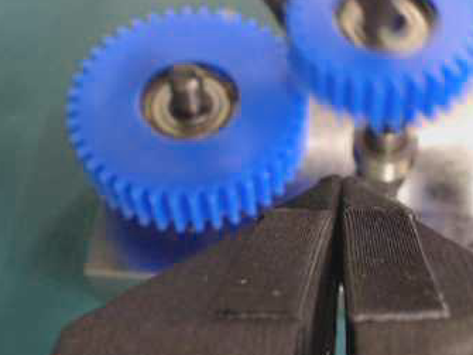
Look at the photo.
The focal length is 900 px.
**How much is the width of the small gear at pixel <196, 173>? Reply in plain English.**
About 75 millimetres across.

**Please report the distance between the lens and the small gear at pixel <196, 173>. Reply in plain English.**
It's roughly 272 millimetres from the lens.

